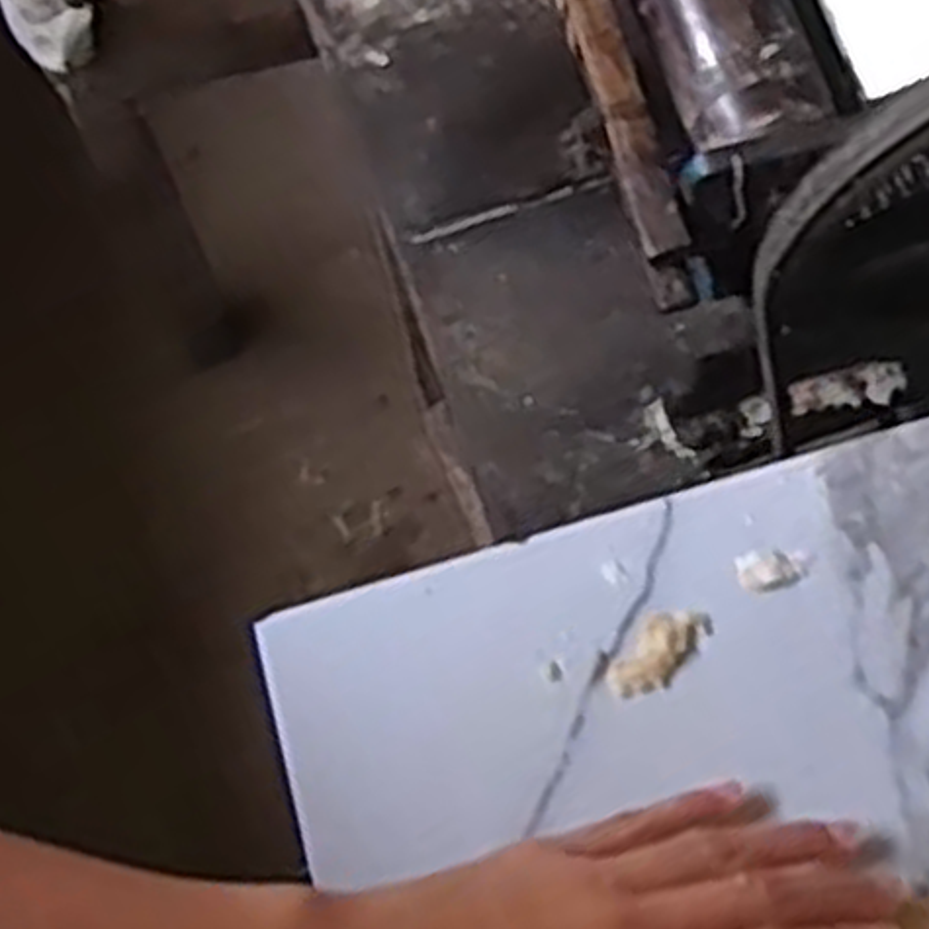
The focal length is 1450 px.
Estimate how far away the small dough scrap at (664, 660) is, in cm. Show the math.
Opposite edges: (696, 612), (615, 698)
True size: about 3.7 cm
Size in the image = sqrt((696 - 615)^2 + (698 - 612)^2) = 118 px
Depth = focal length * true size / size in the image = 1450 * 3.7 / 118 = 45.5 cm
